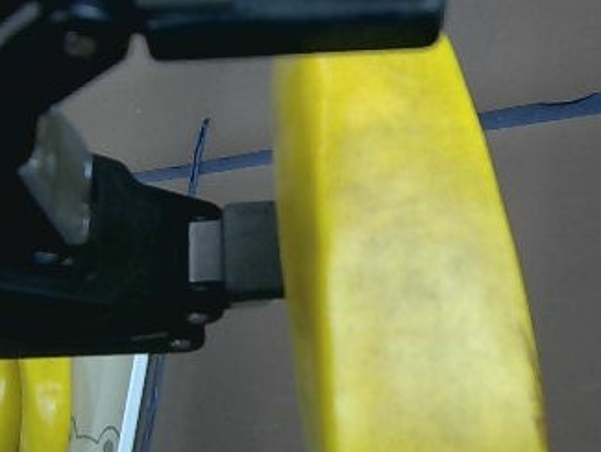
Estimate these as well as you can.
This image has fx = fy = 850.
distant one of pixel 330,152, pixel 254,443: pixel 254,443
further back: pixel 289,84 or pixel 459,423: pixel 289,84
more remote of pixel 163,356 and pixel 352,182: pixel 163,356
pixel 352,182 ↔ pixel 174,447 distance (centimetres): 45.9
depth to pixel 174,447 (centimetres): 54.7
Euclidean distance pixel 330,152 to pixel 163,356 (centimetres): 47.9
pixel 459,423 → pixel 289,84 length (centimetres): 6.0
